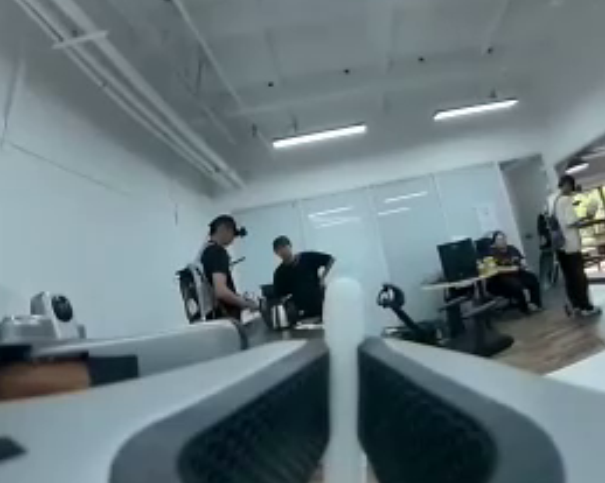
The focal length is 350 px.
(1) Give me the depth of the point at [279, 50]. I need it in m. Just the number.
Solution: 3.69
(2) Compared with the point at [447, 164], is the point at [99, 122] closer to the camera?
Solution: yes
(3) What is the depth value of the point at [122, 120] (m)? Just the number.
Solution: 3.26
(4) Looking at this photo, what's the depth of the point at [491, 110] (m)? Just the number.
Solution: 5.06
